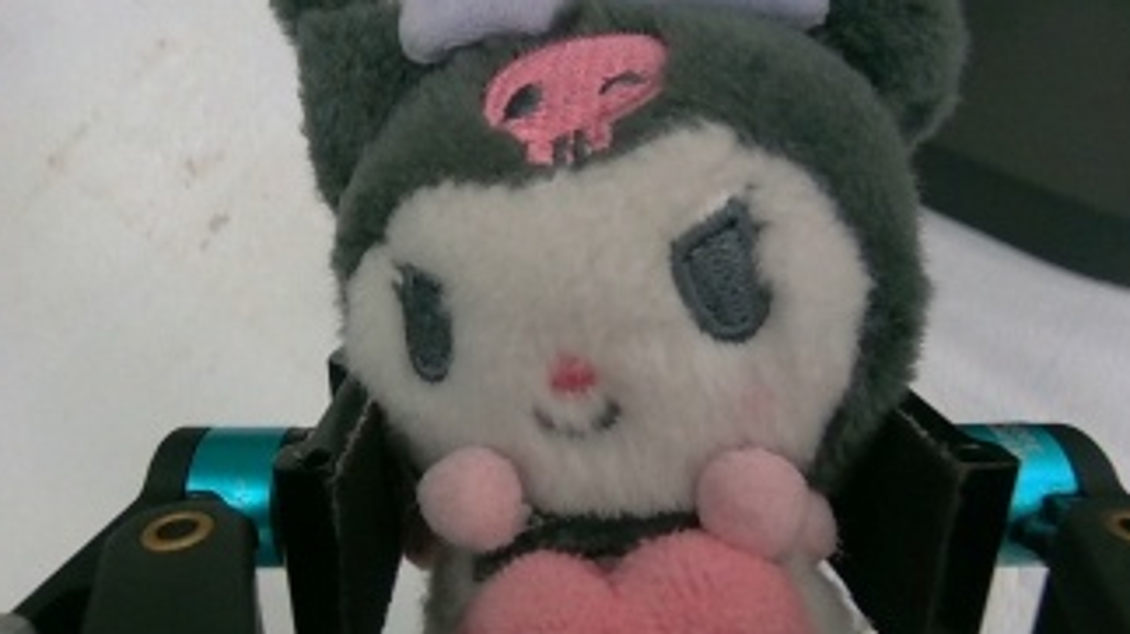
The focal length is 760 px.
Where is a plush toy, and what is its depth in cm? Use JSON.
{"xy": [613, 124], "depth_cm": 7.3}
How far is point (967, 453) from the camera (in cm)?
7.4
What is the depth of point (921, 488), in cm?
7.7
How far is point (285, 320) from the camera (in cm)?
26.9
